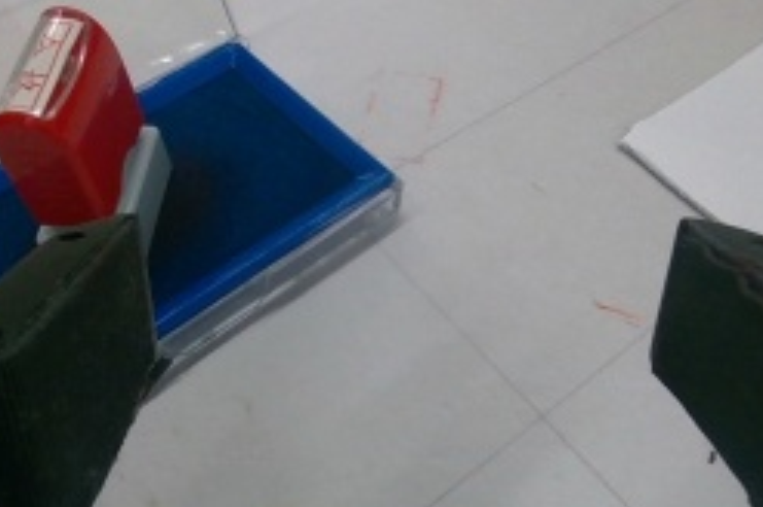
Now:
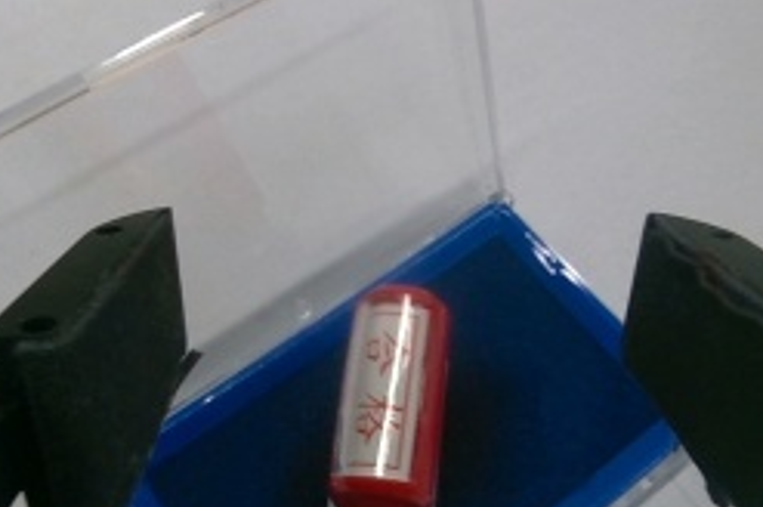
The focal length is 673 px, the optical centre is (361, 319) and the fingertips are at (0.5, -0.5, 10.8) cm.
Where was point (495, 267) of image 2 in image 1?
[227, 89]
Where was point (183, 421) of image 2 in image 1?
out of view
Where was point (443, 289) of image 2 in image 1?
[180, 106]
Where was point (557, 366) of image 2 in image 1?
[271, 152]
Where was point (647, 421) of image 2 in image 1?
[341, 184]
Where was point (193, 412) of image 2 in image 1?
out of view
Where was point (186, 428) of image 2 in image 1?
out of view
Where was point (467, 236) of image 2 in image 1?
[204, 67]
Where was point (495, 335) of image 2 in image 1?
[221, 135]
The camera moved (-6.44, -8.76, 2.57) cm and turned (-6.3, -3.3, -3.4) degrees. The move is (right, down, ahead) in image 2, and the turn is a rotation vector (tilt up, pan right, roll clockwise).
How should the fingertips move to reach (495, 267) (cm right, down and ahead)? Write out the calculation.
In image 1: (227, 89)
Lens distortion: small
With the camera's turn undone = (227, 89) rotated by (6.3, 3.3, 3.4) degrees = (278, -1)
Disparity in y = -1 - 267 = -268 px
Pixels from centre = -1 - 319 = -320 px
Depth = (focal length × move down - pixels from centre × move ahead) / disparity = (673 × (-8.76) - (-320) × 2.57) / (-268) = (-5895.48 - (-822.4)) / (-268) = -5073.08 / (-268) = 18.9 cm
Right of the camera = (x - centre x) × depth / focal length = (495 - 361) × 18.9 / 673 = 3.8 cm
Down from the camera = (y - centre y) × depth / focal length = (267 - 319) × 18.9 / 673 = -1.5 cm
Offset = (right, down, depth) - fingertips = (3.8, -1.5, 18.9) - (0.5, -0.5, 10.8) = (3.3, -1.0, 8.1) cm
Between the fingers? no
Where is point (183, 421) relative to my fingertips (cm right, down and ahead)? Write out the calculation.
In image 1: out of view, so can't triangulate
Depth by eye ≈ 16.9 cm
Right of the camera = (x - centre x) × depth / focal length = (183 - 361) × 16.9 / 673 = -4.5 cm
Down from the camera = (y - centre y) × depth / focal length = (421 - 319) × 16.9 / 673 = 2.6 cm
Offset = (right, down, depth) - fingertips = (-4.5, 2.6, 16.9) - (0.5, -0.5, 10.8) = (-5.0, 3.1, 6.1) cm
Between the fingers? no
